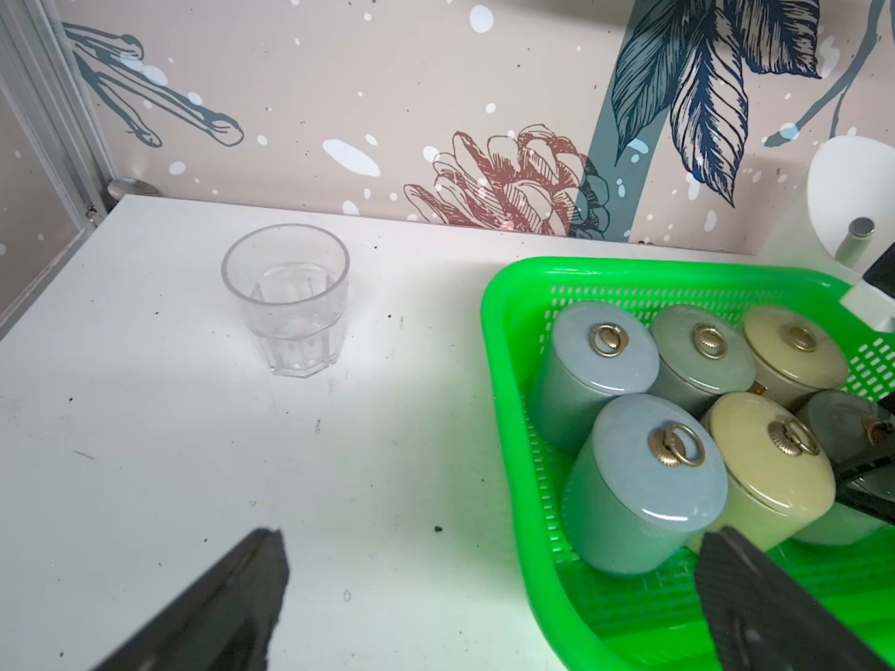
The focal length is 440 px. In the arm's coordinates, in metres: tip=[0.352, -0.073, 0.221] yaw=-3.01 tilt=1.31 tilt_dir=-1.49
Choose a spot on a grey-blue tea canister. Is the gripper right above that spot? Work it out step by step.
Grey-blue tea canister: pixel (647, 479)
Where the gripper would land: below the image
Error right in the image ≈ 0.098 m
Error up in the image ≈ 0.071 m
Image right, in the arm's axes = (cos(yaw), sin(yaw)) = (cos(-3.01), sin(-3.01)) = (-0.991, -0.131)
Image up, in the arm's axes = (-sin(yaw), cos(yaw)) = (0.131, -0.991)
Move = error right × image right + error up × image up = 0.098 × (-0.991, -0.131) + 0.071 × (0.131, -0.991) = (-0.088, -0.083) m
Goal = tip + move = (0.352, -0.073) + (-0.088, -0.083) = (0.264, -0.156) m
Distance to move = √((-0.088)² + (-0.083)²) = 0.121 m
Lined up (within 0.02 m)? 0.121 ≥ 0.02, so no
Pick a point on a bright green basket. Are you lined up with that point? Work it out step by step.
Bright green basket: pixel (652, 634)
Where the gripper would land: below the image
Error right in the image ≈ 0.136 m
Error up in the image ≈ 0.031 m
Image right, in the arm's axes = (cos(yaw), sin(yaw)) = (cos(-3.01), sin(-3.01)) = (-0.991, -0.131)
Image up, in the arm's axes = (-sin(yaw), cos(yaw)) = (0.131, -0.991)
Move = error right × image right + error up × image up = 0.136 × (-0.991, -0.131) + 0.031 × (0.131, -0.991) = (-0.131, -0.049) m
Goal = tip + move = (0.352, -0.073) + (-0.131, -0.049) = (0.221, -0.122) m
Distance to move = √((-0.131)² + (-0.049)²) = 0.140 m
Lined up (within 0.02 m)? 0.140 ≥ 0.02, so no
